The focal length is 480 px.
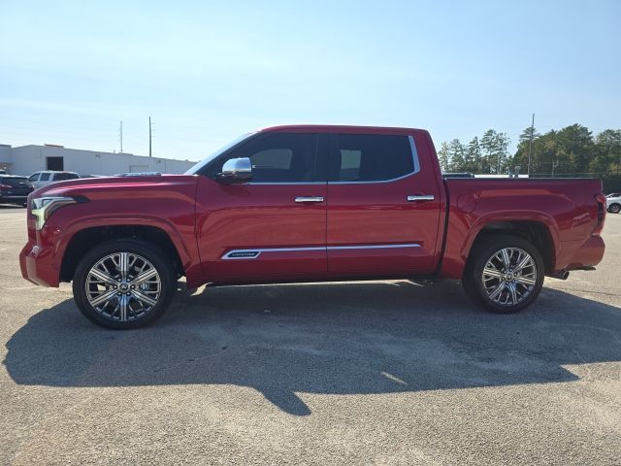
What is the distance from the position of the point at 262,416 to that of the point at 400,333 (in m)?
1.98

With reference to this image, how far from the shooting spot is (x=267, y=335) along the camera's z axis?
176 inches

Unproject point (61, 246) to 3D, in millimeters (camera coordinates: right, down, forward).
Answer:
(-2301, 121, 4453)

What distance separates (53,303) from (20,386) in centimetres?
240

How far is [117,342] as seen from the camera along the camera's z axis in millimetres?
4266

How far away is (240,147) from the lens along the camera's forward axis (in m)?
4.87

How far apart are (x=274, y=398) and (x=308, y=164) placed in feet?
8.20

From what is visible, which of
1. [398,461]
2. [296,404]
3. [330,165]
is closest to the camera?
[398,461]

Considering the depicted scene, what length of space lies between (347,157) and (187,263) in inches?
76.4

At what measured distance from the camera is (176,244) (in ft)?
15.1

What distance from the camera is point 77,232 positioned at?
4.48 meters

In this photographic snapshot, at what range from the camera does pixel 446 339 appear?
442 cm

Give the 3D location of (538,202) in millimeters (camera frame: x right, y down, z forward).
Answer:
(2463, -331, 5215)

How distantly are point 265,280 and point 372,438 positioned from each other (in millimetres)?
2393

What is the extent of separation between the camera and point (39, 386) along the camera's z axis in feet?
11.0

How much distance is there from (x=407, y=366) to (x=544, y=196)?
2752mm

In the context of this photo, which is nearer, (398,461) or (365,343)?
(398,461)

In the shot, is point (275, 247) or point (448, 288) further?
point (448, 288)

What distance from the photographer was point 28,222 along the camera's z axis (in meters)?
4.70

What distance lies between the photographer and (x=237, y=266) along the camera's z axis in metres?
4.71

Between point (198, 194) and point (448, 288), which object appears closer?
point (198, 194)

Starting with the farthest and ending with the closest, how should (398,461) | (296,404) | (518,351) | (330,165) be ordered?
(330,165)
(518,351)
(296,404)
(398,461)

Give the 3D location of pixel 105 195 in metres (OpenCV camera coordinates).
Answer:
(-1.91, -0.35, 4.48)
